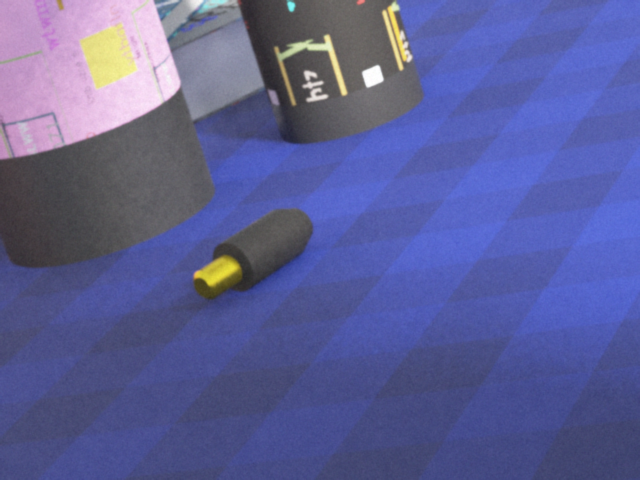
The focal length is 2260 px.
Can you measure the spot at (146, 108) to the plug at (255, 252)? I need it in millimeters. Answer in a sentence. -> The spot at (146, 108) and the plug at (255, 252) are 103mm apart.
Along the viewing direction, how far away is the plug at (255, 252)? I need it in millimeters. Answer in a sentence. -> The plug at (255, 252) lies at roughly 670mm from the camera.
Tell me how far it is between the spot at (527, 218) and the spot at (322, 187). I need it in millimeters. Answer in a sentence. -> Measured in 3D, the distance from the spot at (527, 218) to the spot at (322, 187) is 111mm.
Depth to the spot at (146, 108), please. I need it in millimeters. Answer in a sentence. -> Relative to the camera, the spot at (146, 108) sits at a depth of 753mm.
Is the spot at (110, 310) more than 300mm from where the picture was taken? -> yes
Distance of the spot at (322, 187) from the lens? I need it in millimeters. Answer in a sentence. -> Relative to the camera, the spot at (322, 187) sits at a depth of 754mm.
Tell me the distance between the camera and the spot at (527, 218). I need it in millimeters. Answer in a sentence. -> The z-distance from the camera to the spot at (527, 218) is 660mm.
